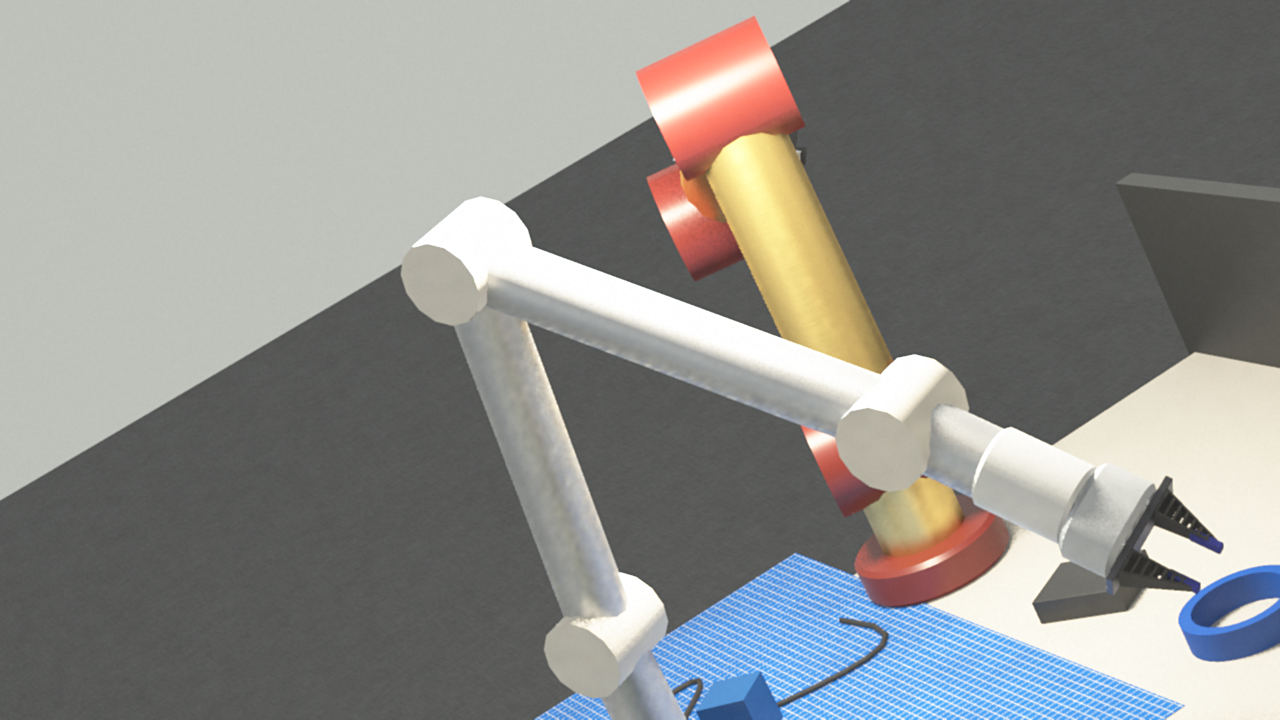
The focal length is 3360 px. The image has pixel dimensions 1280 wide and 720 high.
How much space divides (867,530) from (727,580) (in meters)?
0.22

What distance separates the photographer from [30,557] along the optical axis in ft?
21.16

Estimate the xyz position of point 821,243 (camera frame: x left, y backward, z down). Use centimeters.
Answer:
(-15.0, -278.0, -9.6)

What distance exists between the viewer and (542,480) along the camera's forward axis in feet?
8.27

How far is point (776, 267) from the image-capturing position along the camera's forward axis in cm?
277.6

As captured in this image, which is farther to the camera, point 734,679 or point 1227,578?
point 734,679

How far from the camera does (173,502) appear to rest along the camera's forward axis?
6356mm

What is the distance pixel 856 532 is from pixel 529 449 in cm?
224.6

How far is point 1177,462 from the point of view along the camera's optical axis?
285.8cm

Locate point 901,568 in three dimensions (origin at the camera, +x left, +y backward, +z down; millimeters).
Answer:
(-219, -2819, 175)

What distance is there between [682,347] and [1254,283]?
72.1 cm

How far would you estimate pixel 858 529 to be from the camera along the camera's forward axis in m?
4.72

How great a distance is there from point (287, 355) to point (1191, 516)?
481.3 centimetres

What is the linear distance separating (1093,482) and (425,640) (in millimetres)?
2891

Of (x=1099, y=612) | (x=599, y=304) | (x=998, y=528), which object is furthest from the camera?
(x=998, y=528)

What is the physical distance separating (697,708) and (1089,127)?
3.38 meters

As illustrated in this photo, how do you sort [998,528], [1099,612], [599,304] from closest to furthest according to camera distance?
[599,304] → [1099,612] → [998,528]

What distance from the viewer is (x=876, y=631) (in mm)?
2810

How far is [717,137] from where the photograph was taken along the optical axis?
274.6cm

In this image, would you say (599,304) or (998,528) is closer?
(599,304)

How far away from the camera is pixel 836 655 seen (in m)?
2.81

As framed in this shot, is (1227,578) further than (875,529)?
No

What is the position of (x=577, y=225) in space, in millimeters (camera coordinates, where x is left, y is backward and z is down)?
(128, -6878, -275)
